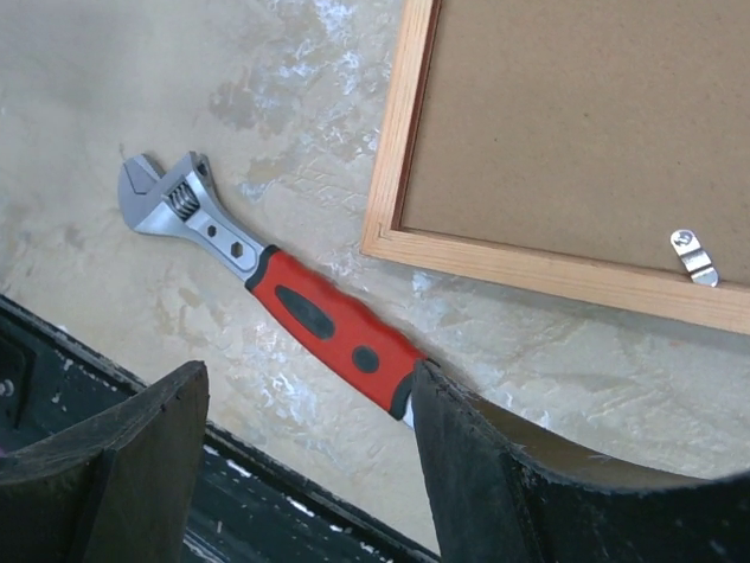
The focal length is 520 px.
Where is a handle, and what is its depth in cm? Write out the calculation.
Position in the image: (365, 350)
Edges: (316, 356), (358, 301)
Apparent size = √((358 - 316)² + (356 - 301)²) = 69 px
Real size ≈ 3.5 cm
Distance = focal length · real size / apparent size = 520 · 3.5 / 69 = 26.4 cm
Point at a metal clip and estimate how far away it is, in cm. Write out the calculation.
Position in the image: (693, 255)
Edges: (679, 230), (710, 286)
Apparent size = √((710 - 679)² + (286 - 230)²) = 64 px
Real size ≈ 2.3 cm
Distance = focal length · real size / apparent size = 520 · 2.3 / 64 = 18.7 cm
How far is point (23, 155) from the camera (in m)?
0.399
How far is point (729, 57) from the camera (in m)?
0.180
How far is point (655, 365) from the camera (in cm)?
20.1
